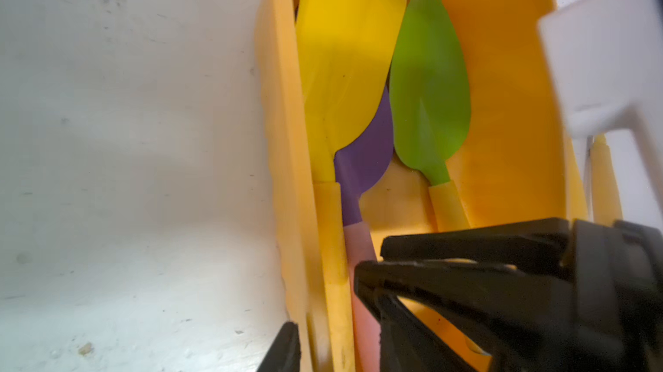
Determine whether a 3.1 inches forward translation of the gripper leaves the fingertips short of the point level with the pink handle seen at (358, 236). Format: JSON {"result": false}
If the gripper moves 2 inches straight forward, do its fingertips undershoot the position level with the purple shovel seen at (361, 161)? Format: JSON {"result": true}
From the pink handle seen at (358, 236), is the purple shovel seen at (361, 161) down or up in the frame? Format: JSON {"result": "up"}
